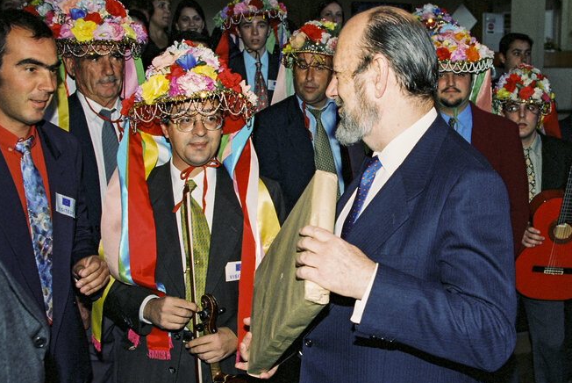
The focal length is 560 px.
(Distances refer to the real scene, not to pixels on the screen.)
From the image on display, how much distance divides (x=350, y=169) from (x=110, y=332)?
1.83 m

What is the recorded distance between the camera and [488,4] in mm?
16075

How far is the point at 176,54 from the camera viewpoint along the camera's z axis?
104 inches

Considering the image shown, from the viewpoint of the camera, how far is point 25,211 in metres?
2.30

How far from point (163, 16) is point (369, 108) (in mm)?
4360

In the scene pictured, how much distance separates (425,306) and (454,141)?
0.50 m

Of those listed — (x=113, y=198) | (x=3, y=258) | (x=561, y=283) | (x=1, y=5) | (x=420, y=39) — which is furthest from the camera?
(x=1, y=5)

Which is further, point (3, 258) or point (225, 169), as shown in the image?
point (225, 169)

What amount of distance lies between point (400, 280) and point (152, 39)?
182 inches

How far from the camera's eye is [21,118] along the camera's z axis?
2.38 m

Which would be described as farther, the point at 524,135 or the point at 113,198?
the point at 524,135

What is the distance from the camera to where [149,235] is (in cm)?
241

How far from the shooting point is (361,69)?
5.25 ft

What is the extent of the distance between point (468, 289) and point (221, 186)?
1.44m

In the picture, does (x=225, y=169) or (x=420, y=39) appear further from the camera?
(x=225, y=169)

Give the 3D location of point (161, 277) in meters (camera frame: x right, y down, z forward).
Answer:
(-0.54, 0.37, 2.43)

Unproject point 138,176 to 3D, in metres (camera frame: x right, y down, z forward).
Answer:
(-0.67, -0.07, 2.53)

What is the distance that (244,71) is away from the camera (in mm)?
4950

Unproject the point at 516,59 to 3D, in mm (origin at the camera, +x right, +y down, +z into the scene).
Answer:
(2383, -1366, 5697)

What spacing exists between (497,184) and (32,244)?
71.1 inches

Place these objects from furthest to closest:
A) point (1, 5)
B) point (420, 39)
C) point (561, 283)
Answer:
point (1, 5) > point (561, 283) > point (420, 39)

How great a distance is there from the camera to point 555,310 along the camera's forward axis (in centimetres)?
342

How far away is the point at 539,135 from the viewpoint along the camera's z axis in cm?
388
